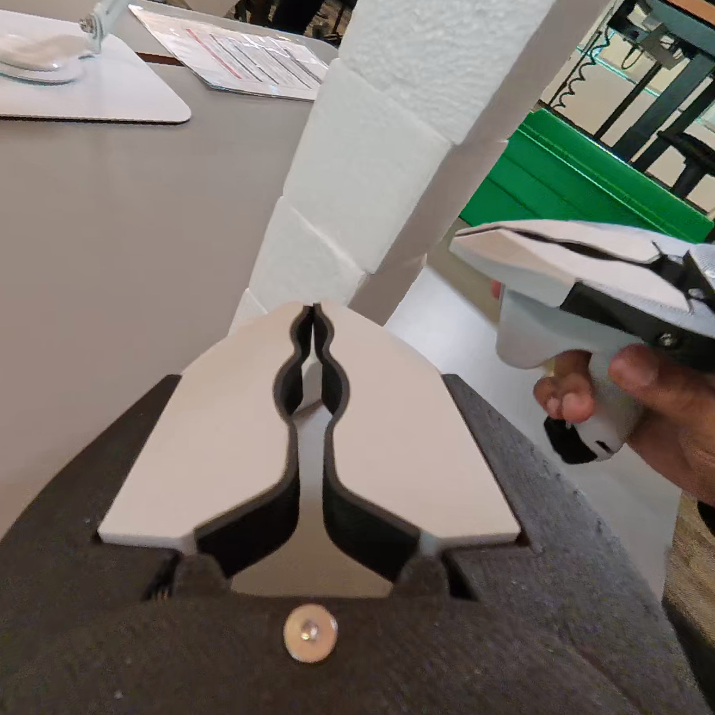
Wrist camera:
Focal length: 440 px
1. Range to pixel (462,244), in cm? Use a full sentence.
The estimated depth of pixel (462,244) from the camera is 20.4 cm.
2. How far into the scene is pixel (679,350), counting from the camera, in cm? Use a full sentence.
The distance between the lens and pixel (679,350) is 17.3 cm.
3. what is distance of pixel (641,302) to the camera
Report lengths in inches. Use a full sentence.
The camera is separated from pixel (641,302) by 6.9 in.
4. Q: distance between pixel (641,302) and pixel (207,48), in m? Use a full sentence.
The Euclidean distance from pixel (641,302) to pixel (207,48) measures 0.551 m.
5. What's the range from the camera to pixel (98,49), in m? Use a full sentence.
Seen from the camera, pixel (98,49) lies at a depth of 0.348 m.
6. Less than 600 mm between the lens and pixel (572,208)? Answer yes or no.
Yes.
